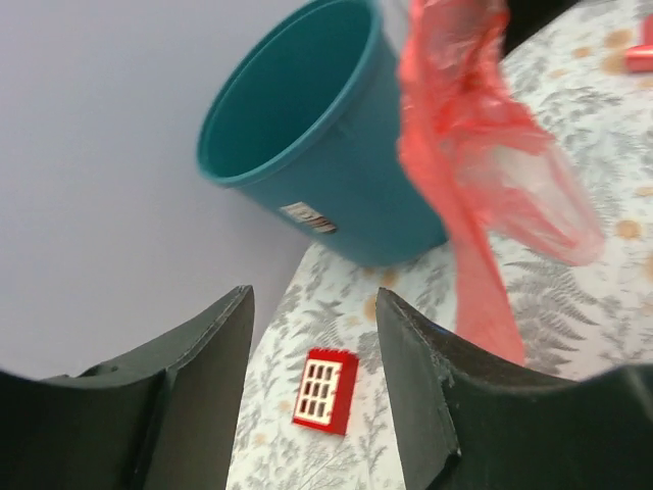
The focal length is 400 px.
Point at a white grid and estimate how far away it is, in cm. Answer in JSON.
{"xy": [316, 400], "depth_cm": 49.7}
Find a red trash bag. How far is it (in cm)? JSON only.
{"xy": [482, 162], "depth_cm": 18.1}
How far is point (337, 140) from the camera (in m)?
0.34
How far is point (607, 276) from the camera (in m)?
0.39
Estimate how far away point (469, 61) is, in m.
0.18
